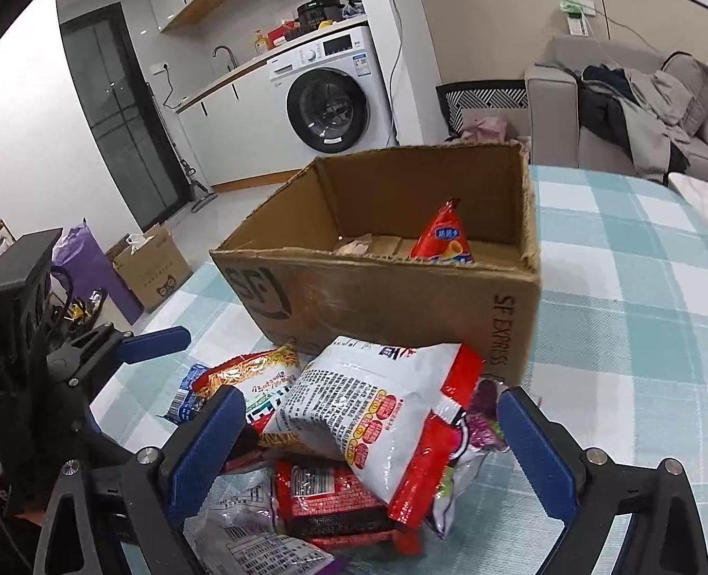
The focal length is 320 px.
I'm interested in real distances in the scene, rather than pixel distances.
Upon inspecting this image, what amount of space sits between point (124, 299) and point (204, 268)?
1172 mm

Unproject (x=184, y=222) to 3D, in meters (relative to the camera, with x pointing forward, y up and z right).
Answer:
(2.263, 0.540, -1.372)

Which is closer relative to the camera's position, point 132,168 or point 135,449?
point 135,449

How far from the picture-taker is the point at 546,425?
73 mm

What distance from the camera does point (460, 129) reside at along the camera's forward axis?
1679 millimetres

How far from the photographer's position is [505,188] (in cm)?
22.5

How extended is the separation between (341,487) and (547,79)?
1206 mm

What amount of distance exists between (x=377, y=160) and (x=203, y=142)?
8.191 feet

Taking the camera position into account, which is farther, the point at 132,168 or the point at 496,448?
the point at 132,168

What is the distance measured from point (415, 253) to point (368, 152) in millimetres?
117

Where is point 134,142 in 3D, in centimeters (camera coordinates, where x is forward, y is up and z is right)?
(182.4, 114.0, -171.5)

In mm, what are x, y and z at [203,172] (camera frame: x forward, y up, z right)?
(2398, 1009, -1314)

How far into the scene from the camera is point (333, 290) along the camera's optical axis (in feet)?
0.533

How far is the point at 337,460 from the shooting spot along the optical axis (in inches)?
5.75

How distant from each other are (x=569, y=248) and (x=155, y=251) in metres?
1.519

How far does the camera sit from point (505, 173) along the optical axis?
0.710 ft

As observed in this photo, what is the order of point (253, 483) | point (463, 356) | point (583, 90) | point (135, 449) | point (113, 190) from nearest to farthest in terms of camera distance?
point (463, 356) → point (253, 483) → point (135, 449) → point (583, 90) → point (113, 190)

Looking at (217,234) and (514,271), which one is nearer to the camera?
(514,271)

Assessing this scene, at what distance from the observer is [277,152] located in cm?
193.1

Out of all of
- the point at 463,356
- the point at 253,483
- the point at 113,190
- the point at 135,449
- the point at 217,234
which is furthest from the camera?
the point at 217,234

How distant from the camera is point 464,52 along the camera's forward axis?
1365mm

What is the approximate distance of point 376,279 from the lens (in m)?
0.143

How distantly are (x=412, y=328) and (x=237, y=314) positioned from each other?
8.63 inches
